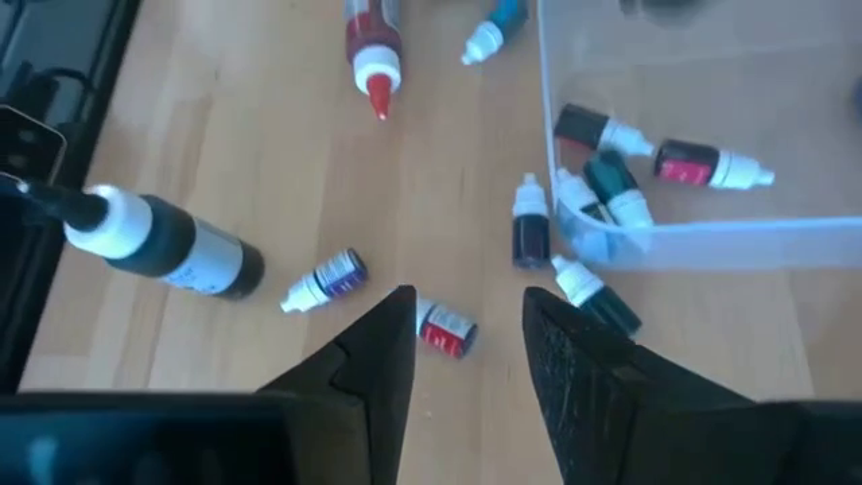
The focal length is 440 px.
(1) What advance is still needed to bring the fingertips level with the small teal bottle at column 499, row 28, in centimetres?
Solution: Looks like 18.8 centimetres.
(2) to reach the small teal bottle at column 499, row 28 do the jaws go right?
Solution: yep
